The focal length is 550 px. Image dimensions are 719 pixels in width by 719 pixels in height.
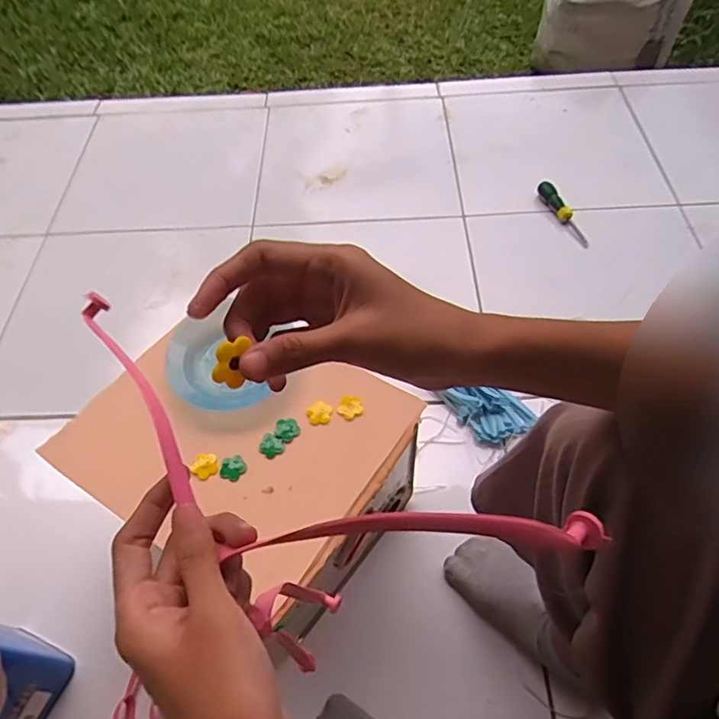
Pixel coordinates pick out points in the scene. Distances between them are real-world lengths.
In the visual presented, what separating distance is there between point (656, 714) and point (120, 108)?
134.1cm

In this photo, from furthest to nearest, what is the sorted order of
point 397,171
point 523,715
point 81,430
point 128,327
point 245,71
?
point 245,71 → point 397,171 → point 128,327 → point 523,715 → point 81,430

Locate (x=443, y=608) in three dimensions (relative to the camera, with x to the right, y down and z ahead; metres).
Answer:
(0.098, 0.293, 0.644)

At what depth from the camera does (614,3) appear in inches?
50.28

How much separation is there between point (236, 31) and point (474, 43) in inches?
30.93

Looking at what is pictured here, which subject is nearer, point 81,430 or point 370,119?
point 81,430

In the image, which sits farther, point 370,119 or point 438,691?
point 370,119

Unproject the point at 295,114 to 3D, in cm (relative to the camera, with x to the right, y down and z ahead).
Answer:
(-14.0, -53.2, 119.2)

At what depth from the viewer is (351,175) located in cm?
105.8

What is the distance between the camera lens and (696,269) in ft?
3.088

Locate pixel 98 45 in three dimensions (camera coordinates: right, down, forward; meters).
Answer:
(-0.842, -1.012, 1.765)

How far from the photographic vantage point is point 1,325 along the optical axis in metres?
0.895

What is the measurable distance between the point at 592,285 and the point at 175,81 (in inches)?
55.86

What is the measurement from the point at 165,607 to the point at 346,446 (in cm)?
28.0

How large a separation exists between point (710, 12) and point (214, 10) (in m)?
1.561

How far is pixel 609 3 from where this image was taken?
127.0 cm

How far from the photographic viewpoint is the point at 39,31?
1.810m

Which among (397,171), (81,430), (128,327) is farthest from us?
(397,171)

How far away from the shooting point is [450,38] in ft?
5.790

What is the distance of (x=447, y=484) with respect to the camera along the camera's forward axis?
2.350 ft

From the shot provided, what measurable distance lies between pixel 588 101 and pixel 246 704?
1.281 meters

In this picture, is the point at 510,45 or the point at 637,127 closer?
the point at 637,127

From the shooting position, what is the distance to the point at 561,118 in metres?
1.156
